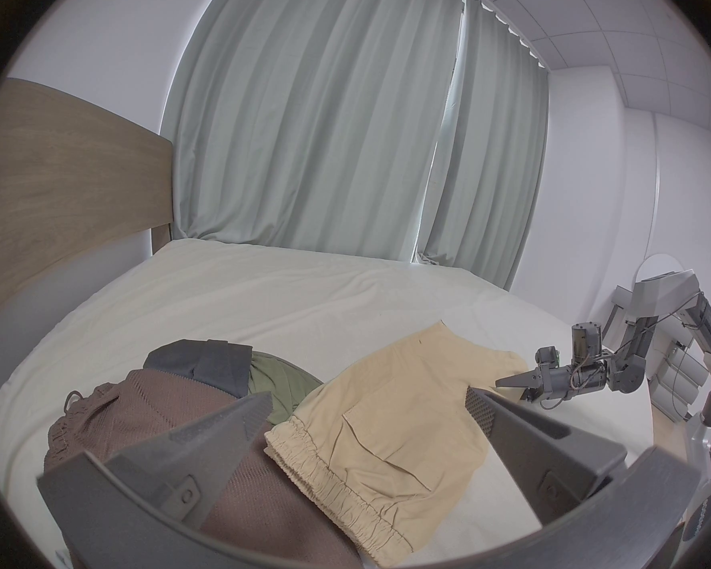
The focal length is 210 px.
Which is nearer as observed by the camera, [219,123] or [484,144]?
[219,123]

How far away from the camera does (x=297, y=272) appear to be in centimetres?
73.2

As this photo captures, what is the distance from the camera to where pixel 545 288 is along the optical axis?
5.169ft

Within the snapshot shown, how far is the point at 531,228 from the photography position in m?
1.660

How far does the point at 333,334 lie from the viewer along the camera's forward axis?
412 mm

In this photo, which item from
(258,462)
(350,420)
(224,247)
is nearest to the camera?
(258,462)

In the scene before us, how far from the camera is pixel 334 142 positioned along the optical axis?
960 mm

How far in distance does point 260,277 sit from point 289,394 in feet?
1.563

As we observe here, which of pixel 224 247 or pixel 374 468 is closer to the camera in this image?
pixel 374 468

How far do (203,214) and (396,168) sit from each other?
42.58 inches

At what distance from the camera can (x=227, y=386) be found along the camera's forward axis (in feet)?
0.635

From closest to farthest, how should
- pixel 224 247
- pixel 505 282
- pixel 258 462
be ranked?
pixel 258 462, pixel 224 247, pixel 505 282

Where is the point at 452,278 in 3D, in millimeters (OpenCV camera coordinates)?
(581, -36, 1163)

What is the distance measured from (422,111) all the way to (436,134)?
0.172m

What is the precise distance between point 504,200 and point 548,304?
3.637 feet

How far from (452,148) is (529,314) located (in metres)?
1.156

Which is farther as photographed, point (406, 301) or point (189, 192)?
point (189, 192)

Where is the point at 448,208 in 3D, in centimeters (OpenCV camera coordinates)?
(64.6, -53.9, 132.3)

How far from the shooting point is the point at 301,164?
0.979 m

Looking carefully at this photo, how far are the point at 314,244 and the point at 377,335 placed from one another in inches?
33.45

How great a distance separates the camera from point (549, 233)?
59.61 inches

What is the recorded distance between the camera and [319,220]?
3.678 ft

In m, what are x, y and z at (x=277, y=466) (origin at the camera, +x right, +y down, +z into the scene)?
(-0.074, 0.166, 0.145)
